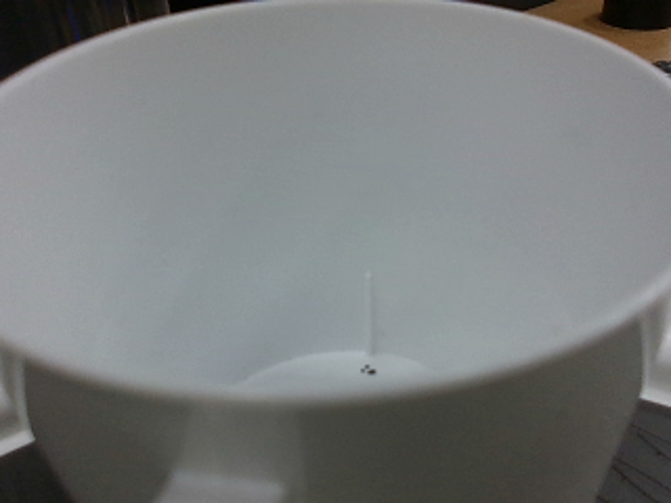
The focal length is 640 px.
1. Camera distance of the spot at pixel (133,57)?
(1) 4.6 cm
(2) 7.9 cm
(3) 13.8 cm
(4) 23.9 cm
(2)
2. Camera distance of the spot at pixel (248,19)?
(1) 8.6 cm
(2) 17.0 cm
(1)
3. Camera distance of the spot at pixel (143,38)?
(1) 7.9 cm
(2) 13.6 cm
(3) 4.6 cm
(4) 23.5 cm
(1)
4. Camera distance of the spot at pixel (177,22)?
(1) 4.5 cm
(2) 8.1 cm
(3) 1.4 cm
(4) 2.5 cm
(2)
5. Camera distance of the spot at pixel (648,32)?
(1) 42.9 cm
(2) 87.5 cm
(2)
